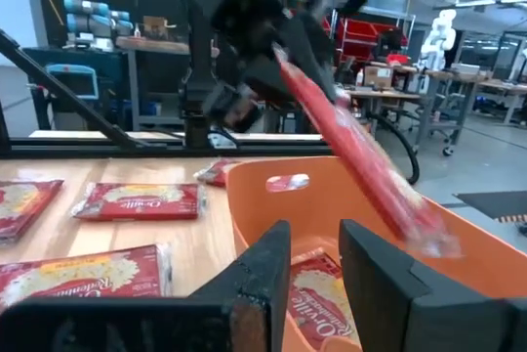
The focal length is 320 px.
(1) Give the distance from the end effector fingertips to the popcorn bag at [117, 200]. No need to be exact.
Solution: 0.42 m.
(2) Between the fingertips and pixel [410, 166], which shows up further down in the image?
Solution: The fingertips.
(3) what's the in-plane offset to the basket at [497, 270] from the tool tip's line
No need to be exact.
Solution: Right by 0.16 m, down by 0.10 m.
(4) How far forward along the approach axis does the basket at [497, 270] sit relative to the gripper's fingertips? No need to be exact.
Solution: 0.11 m.
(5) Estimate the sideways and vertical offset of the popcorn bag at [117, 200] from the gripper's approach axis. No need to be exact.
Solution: Left by 0.25 m, down by 0.14 m.
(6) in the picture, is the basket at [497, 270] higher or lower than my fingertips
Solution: Lower.
